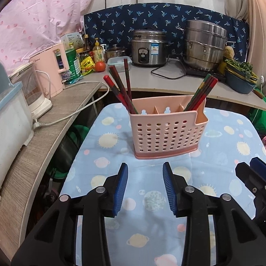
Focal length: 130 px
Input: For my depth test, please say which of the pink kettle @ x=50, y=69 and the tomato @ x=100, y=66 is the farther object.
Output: The tomato
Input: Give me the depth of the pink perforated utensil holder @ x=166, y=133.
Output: 11 inches
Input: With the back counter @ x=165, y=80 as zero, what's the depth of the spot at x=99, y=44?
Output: 6 inches
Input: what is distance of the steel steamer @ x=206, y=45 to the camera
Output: 19 inches
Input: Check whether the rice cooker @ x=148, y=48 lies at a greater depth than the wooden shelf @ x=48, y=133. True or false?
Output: True
